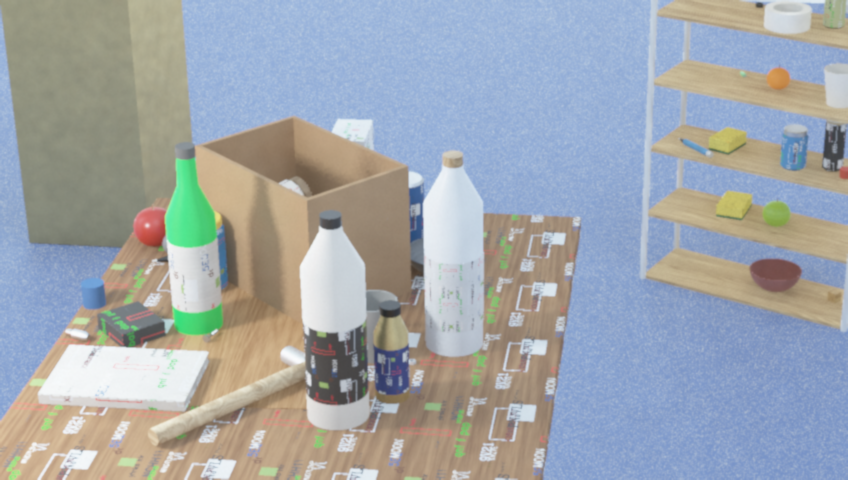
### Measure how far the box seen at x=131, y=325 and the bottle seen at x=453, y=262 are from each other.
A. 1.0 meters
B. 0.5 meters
B.

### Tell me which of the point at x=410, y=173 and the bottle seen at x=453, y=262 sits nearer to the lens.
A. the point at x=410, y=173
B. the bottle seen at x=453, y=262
B.

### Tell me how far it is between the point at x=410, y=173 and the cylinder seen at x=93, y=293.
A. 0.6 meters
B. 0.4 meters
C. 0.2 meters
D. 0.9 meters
A.

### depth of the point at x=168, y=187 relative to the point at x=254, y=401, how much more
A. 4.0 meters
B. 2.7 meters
B.

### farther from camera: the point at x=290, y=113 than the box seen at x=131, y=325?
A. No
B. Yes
B.

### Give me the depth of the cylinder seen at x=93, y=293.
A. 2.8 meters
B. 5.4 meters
A.

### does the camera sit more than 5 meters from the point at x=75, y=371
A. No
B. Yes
A.

